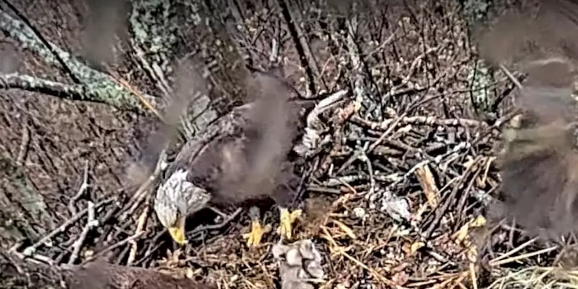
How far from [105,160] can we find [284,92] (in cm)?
25

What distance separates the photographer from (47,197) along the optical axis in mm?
1057

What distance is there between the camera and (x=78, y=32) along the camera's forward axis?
1.06m

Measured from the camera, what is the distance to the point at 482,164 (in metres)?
1.06

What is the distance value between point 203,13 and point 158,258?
32cm

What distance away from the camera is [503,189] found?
41.4 inches

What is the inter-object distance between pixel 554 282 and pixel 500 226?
0.10 m

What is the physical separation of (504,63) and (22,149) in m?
0.64

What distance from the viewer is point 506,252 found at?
3.30 ft

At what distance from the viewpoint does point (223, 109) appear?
42.7 inches

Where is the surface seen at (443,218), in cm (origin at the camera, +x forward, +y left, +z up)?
(105, -20, -10)

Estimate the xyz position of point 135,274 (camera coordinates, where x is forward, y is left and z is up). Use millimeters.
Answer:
(959, 182, -154)

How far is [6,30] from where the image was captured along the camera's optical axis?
1.06 m

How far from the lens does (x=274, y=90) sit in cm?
107

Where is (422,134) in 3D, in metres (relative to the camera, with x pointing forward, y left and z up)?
(1.10, -0.18, 0.01)

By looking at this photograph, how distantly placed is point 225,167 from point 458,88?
13.0 inches

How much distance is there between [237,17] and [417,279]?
0.41 m

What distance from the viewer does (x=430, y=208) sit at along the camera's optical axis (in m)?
1.06
